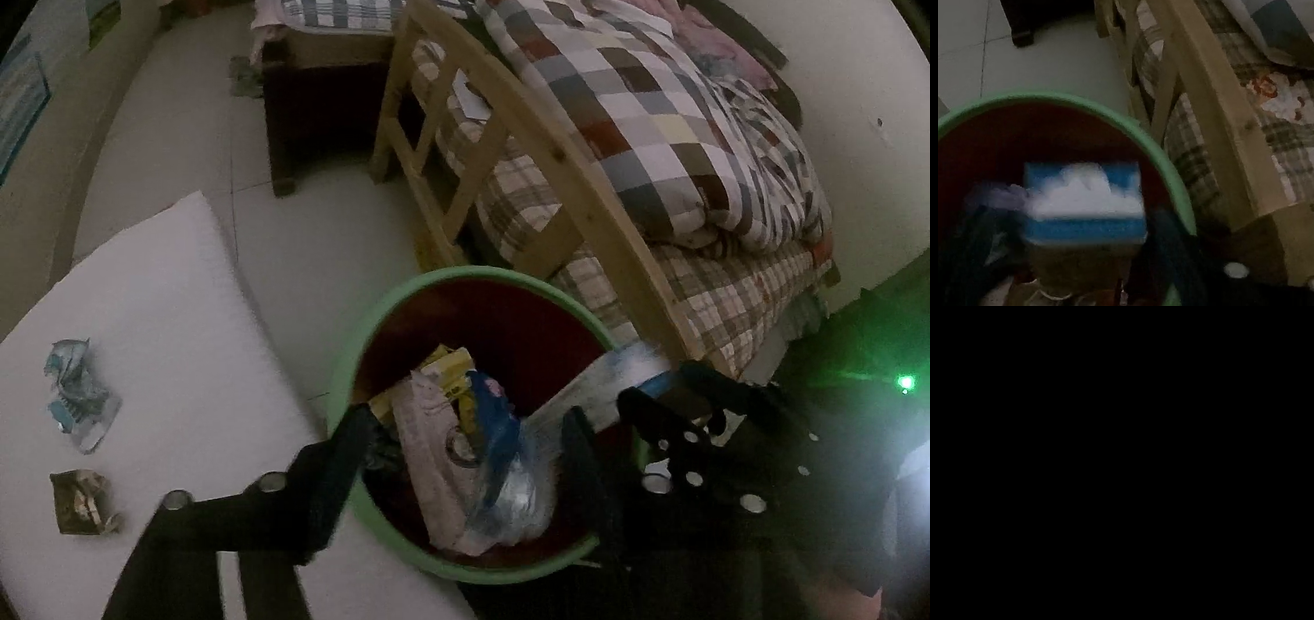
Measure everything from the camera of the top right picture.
In camera coordinates, the spot at column 941, row 6 has a depth of 1.02 meters.
The camera is separated from the spot at column 1285, row 63 by 0.32 meters.
Looking through the camera, the spot at column 1017, row 110 is about 0.25 meters away.
A string stretched from the spot at column 1081, row 51 to the spot at column 1012, row 12 would measure 0.24 meters.
